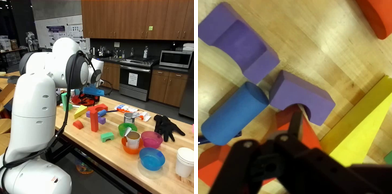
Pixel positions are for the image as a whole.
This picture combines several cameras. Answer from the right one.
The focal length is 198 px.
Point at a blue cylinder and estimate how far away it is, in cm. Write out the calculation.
Pixel: (235, 113)
Edge pixels: (224, 103), (245, 126)
Size in the image = sqrt((245 - 224)**2 + (126 - 103)**2) = 31 px
True size ~ 3.5 cm
Depth = focal length * true size / size in the image = 198 * 3.5 / 31 = 22.4 cm
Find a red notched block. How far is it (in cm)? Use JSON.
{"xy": [310, 135], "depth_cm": 26.1}
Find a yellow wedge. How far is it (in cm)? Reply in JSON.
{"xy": [364, 125], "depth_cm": 27.3}
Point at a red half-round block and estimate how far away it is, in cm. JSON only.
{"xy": [386, 16], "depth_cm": 21.8}
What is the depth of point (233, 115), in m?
0.224
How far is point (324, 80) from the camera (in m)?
0.277
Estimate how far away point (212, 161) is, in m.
0.249
